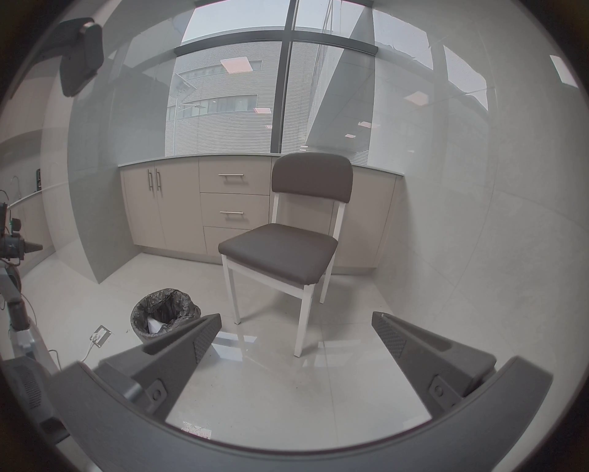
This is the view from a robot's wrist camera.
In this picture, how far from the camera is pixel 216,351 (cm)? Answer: 55.7 cm.
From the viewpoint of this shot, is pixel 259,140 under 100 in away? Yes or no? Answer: Yes.
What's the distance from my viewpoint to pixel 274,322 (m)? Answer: 0.752 m.
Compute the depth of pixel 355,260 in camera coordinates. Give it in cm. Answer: 106.4 cm.
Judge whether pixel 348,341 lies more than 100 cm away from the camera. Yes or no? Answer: No.
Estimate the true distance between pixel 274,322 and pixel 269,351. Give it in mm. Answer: 166 mm.
